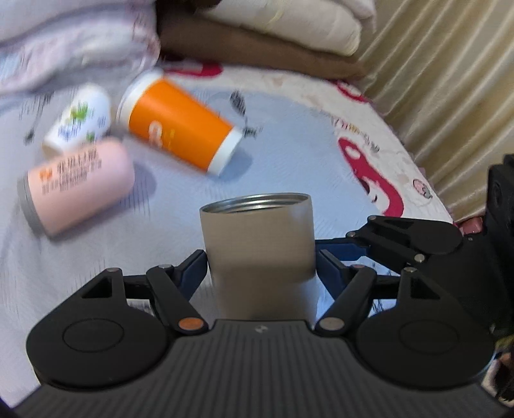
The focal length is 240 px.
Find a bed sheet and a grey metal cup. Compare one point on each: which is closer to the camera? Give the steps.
Bed sheet: pixel (289, 141), depth ≈ 38.8 cm
Grey metal cup: pixel (259, 254), depth ≈ 12.0 cm
Compare the depths: 12.0 < 38.8
Closer to the camera: grey metal cup
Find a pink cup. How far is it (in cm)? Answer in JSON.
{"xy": [77, 186], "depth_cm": 15.6}
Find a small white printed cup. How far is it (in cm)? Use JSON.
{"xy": [80, 119], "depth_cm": 18.8}
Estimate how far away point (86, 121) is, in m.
0.19
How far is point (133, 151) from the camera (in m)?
0.26
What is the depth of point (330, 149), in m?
0.43
